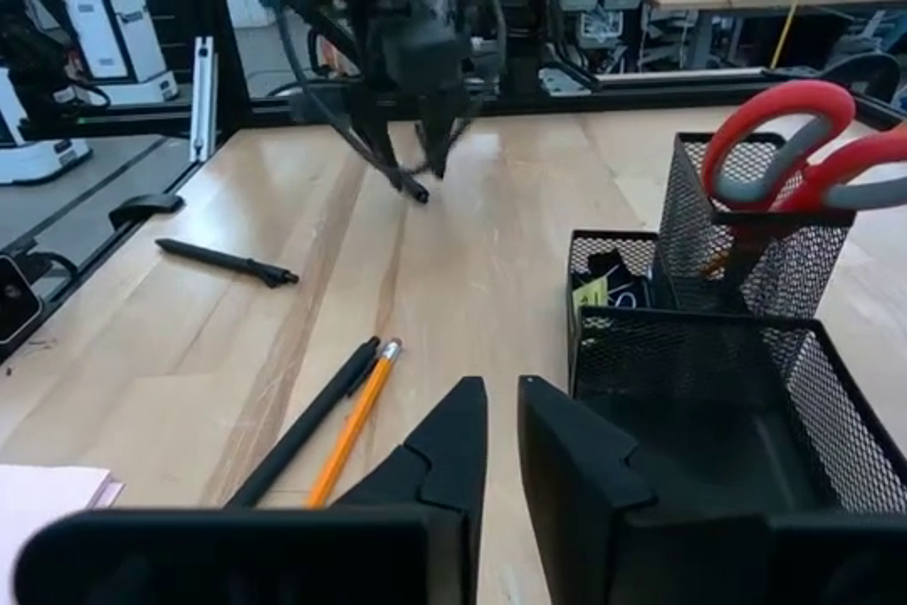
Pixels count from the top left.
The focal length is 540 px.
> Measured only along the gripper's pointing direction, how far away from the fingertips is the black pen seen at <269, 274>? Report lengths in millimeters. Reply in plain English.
Moving straight along its axis, the tool tip reaches the level of the black pen seen at <269, 274> after 265mm.
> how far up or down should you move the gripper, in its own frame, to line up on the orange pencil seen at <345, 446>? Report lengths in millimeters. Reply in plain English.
For the arm to point straight at the orange pencil seen at <345, 446>, its up/down shift in the tool frame is 94mm down.
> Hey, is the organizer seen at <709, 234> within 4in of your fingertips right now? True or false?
false
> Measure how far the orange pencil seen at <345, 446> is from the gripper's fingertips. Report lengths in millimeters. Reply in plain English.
The Euclidean distance from the gripper fingertips to the orange pencil seen at <345, 446> is 160mm.
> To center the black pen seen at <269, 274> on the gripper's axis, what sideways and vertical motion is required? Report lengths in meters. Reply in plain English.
To center the black pen seen at <269, 274> on the tool axis, the gripper moves 0.134m left and 0.058m down.
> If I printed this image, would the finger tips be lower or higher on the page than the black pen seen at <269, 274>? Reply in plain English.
The finger tips are lower in the image.
